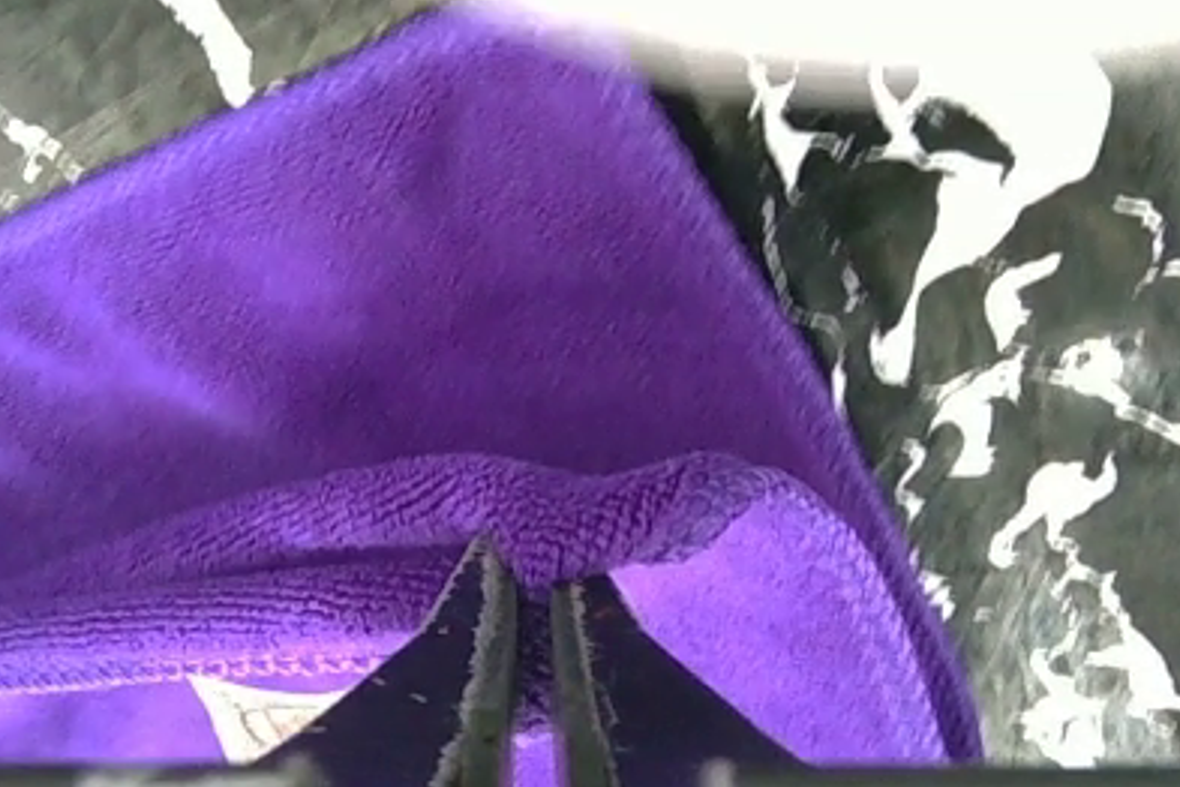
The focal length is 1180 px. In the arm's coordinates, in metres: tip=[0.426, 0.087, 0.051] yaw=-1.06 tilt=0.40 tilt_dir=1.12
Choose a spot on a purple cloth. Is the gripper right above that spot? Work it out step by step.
Purple cloth: pixel (196, 419)
Going straight down, the gripper lands at: (544, 533)
Error right in the image ≈ -0.070 m
Error up in the image ≈ -0.011 m, ignoring height (the point only appears above the landing spot because of the viewpoint)
Image right, in the arm's axes = (cos(yaw), sin(yaw)) = (cos(-1.06), sin(-1.06)) = (0.489, -0.872)
Image up, in the arm's axes = (-sin(yaw), cos(yaw)) = (0.872, 0.489)
Move = error right · image right + error up · image up = -0.070 · (0.489, -0.872) + (-0.011) · (0.872, 0.489) = (-0.044, 0.056) m
Goal = tip + move = (0.426, 0.087) + (-0.044, 0.056) = (0.382, 0.143) m
Length of the move = √((-0.044)² + 0.056²) = 0.071 m
Lined up (within 0.02 m)? 0.071 ≥ 0.02, so no
